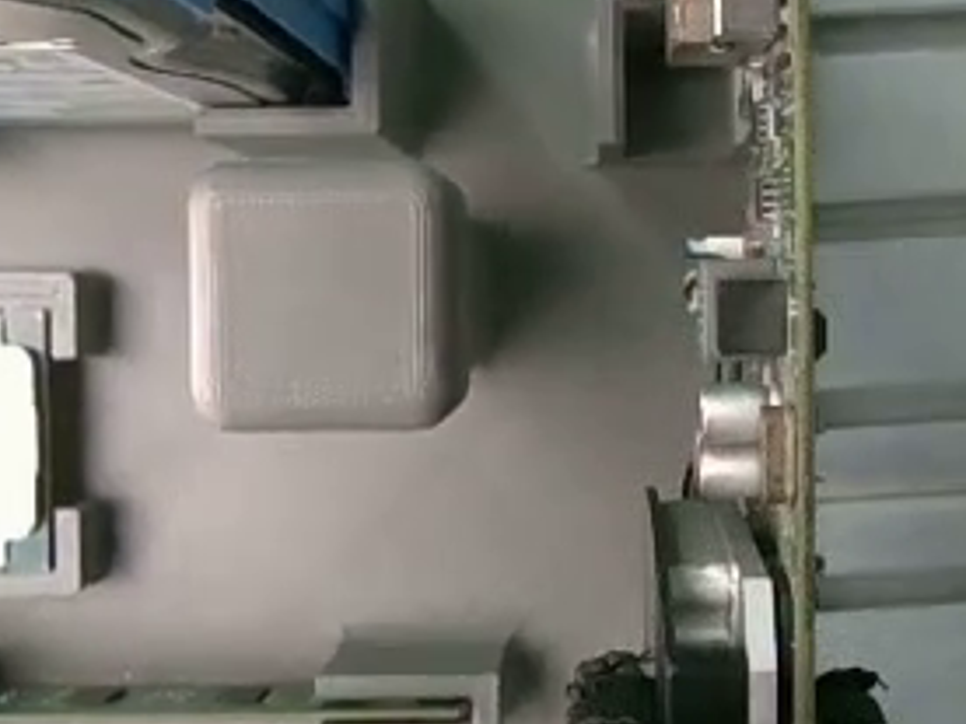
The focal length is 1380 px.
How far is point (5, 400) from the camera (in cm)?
27.0
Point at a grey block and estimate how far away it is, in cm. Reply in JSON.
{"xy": [327, 260], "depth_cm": 14.7}
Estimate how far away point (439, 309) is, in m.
0.148
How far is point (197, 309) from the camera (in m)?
0.149
